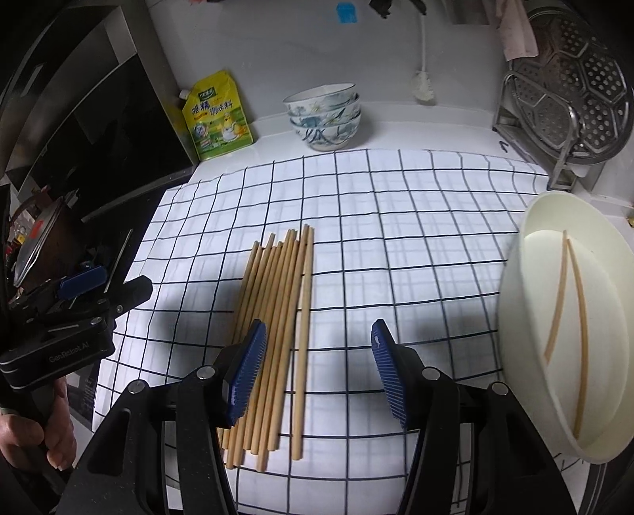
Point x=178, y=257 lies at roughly 0.295 meters from the camera.
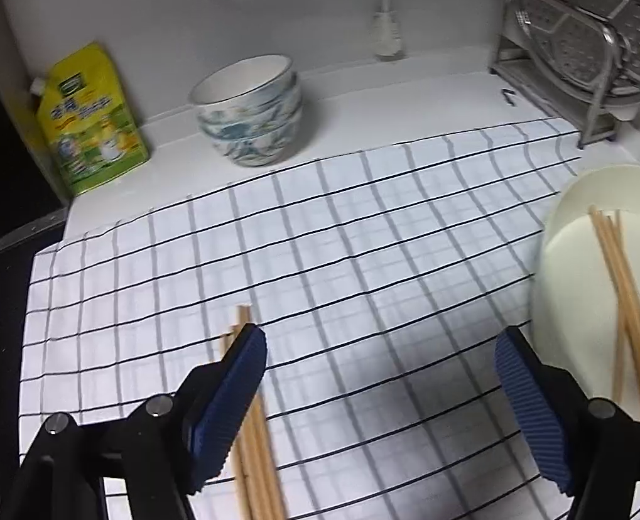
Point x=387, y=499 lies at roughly 0.223 meters from the camera.
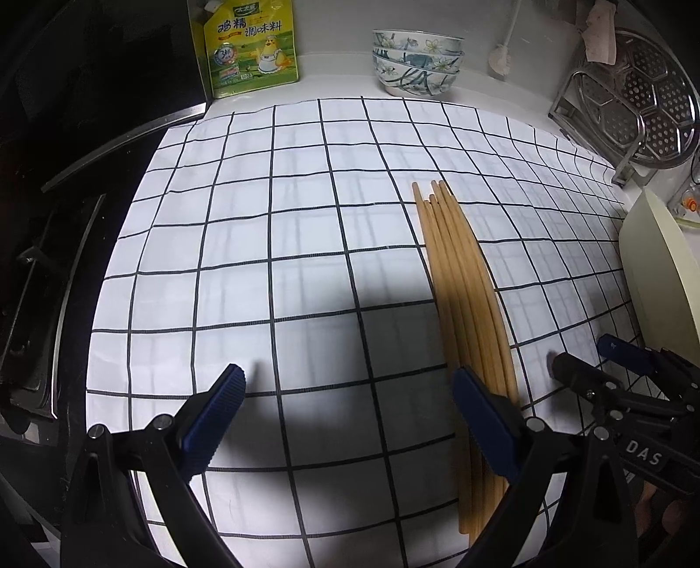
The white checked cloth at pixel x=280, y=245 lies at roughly 0.161 meters from the camera.
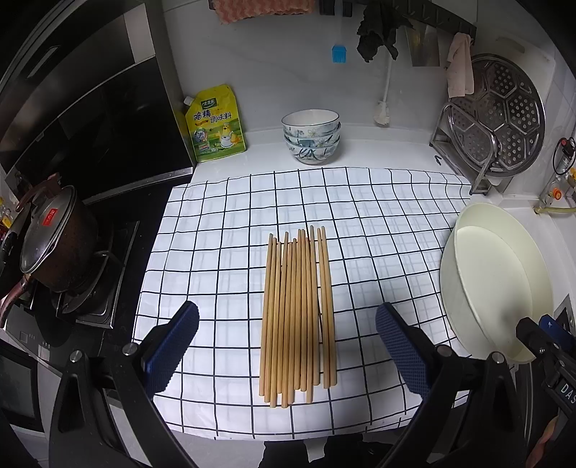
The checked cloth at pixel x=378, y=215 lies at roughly 0.366 meters from the camera.
